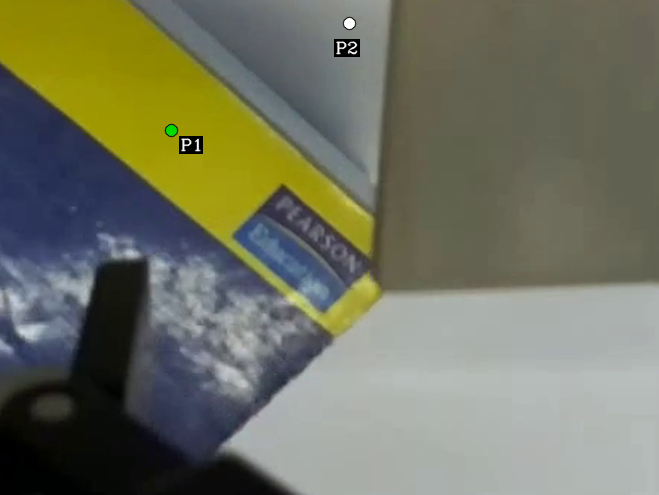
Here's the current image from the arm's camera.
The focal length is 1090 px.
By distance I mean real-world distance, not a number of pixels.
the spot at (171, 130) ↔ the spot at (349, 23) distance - 5.2 cm
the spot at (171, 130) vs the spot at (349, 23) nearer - the spot at (171, 130)
